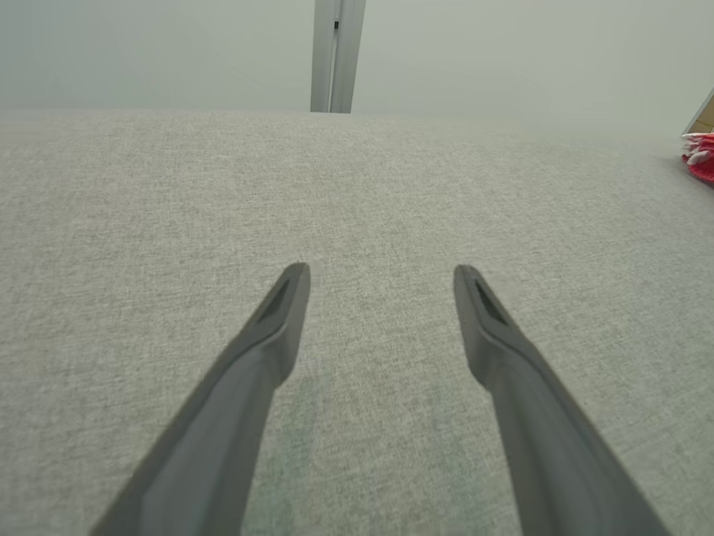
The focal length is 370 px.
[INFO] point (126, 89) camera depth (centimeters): 53.4
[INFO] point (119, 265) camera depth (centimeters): 16.0
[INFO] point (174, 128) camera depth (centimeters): 26.5
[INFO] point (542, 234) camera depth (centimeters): 22.0
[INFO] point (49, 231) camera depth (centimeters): 16.9
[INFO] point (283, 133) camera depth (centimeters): 28.2
